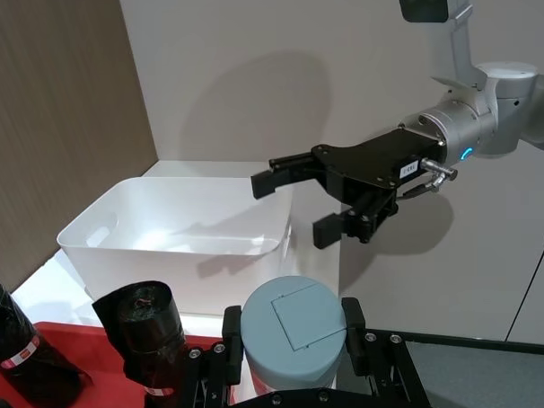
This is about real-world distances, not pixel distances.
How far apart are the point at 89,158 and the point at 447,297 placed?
40.17 inches

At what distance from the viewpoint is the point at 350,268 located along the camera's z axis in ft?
3.430

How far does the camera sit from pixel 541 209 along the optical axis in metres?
0.865

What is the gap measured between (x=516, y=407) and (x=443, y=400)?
19.9 cm

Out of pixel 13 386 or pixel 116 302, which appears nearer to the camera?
pixel 116 302

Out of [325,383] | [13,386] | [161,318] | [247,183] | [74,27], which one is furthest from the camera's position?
[74,27]

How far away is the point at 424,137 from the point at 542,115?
13.9 centimetres

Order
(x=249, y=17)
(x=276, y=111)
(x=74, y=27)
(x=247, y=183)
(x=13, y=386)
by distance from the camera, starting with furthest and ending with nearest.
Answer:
(x=276, y=111), (x=249, y=17), (x=74, y=27), (x=247, y=183), (x=13, y=386)

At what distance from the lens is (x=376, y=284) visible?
3.479 ft

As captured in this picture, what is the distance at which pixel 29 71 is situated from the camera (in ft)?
1.833

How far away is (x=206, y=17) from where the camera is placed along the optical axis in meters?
0.748

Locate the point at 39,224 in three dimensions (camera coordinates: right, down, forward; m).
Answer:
(-0.390, 0.034, 0.595)

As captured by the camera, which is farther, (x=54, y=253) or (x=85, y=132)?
(x=85, y=132)

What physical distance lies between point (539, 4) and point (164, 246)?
0.822 m

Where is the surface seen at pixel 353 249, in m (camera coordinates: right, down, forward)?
(0.232, 0.129, 1.011)

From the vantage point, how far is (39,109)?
58.2cm

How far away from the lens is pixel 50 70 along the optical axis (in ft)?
1.963

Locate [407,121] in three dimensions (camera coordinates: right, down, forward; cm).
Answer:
(12.3, -7.5, 31.8)

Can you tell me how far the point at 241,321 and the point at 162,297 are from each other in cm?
14.0

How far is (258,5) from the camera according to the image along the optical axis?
0.721 m

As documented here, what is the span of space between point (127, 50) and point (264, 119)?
0.343m

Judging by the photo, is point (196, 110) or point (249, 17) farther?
point (196, 110)

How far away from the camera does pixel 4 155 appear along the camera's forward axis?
529mm
